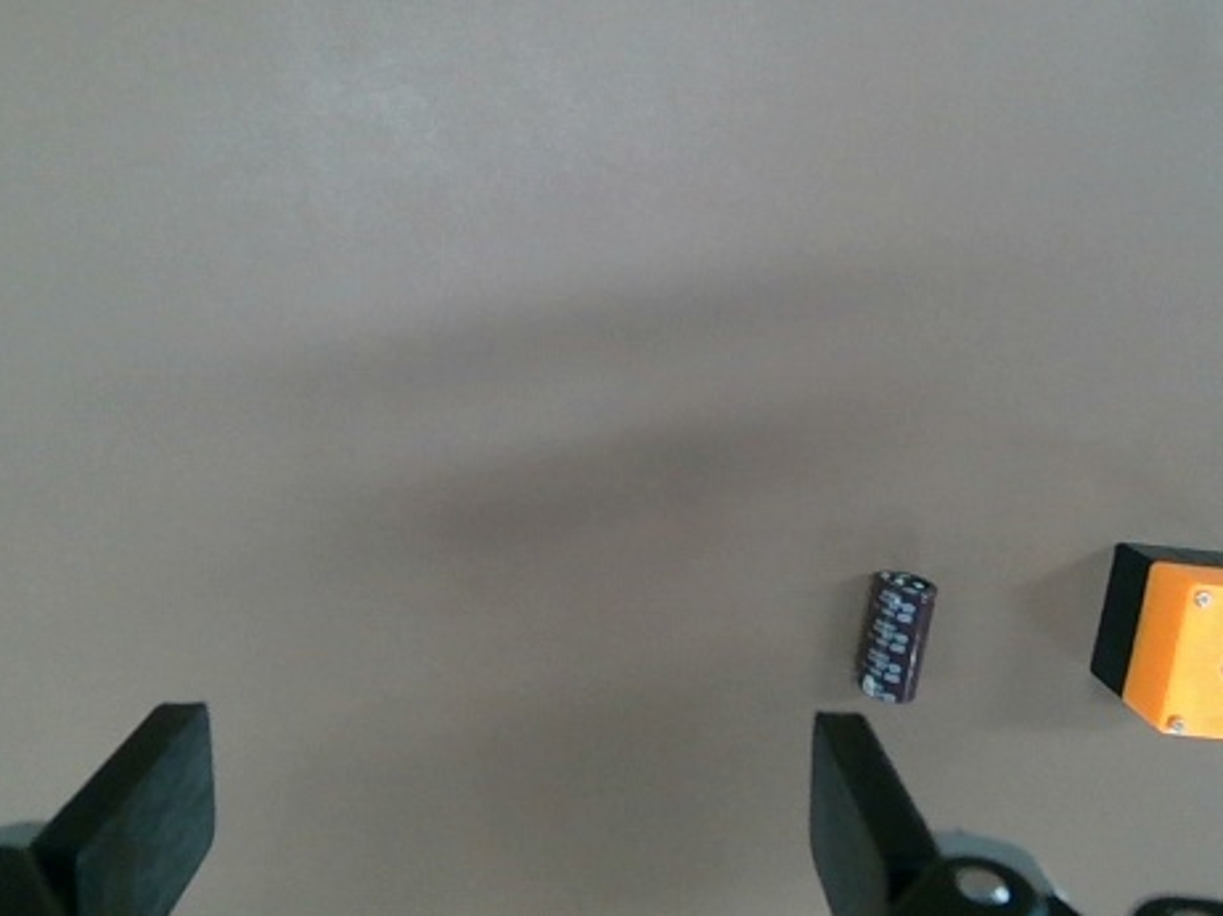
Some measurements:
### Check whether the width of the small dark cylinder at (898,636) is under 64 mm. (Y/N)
Y

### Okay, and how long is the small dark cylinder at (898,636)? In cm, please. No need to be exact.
about 7 cm

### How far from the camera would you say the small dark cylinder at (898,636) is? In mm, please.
about 525 mm

